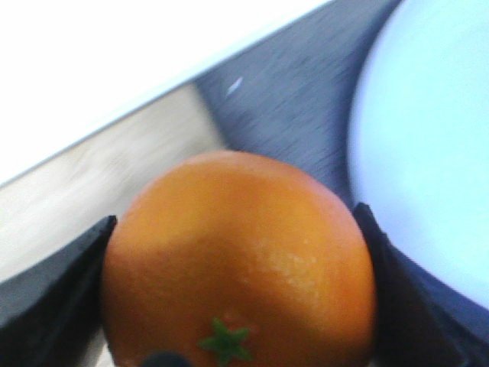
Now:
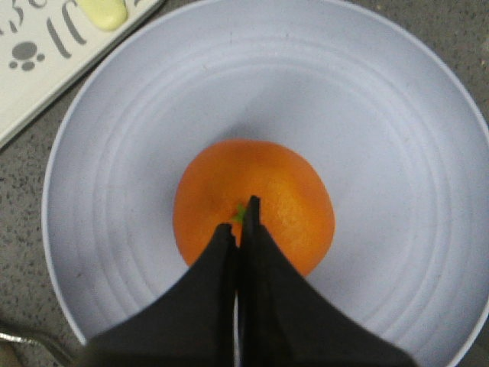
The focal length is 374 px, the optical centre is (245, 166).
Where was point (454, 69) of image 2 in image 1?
out of view
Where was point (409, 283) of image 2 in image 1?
out of view
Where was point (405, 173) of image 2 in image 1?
out of view
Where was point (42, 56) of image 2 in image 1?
out of view
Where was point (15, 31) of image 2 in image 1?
out of view
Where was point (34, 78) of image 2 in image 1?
out of view
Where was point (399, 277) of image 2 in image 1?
out of view
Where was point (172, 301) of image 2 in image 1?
on the gripper
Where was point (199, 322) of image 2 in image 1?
on the gripper
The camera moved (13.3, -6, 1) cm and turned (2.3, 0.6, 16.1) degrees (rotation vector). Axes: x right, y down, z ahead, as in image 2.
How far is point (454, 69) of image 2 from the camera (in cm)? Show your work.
Match in image 1: out of view, so can't triangulate
Depth ≈ 22.8 cm
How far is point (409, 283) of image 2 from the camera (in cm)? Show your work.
Match in image 1: out of view, so can't triangulate
Depth ≈ 20.5 cm
